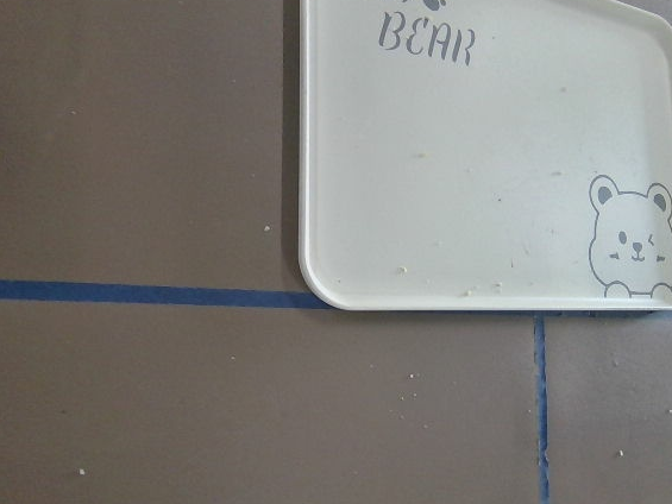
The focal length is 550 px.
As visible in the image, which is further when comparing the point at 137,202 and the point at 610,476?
the point at 610,476

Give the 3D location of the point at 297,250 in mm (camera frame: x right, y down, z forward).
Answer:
(-23, -1, 333)

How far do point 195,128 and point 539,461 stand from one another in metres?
0.324

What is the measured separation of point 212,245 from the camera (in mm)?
311

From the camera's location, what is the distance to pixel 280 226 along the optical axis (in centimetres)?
33.0

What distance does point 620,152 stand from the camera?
47.1 centimetres

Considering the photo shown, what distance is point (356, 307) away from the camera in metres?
0.335

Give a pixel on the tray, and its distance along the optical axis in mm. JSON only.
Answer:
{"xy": [476, 165], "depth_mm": 401}

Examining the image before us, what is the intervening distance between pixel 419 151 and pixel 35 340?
0.850ft

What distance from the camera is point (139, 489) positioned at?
0.918 ft

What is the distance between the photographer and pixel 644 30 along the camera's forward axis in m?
0.503

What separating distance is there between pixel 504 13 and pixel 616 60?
0.124 m

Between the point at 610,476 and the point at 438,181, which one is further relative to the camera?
the point at 610,476

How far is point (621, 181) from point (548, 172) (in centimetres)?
8.1

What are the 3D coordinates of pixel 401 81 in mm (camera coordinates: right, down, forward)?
(45, -117, 381)

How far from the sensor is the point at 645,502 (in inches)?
17.18

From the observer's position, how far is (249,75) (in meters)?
0.333

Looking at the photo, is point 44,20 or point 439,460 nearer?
point 44,20
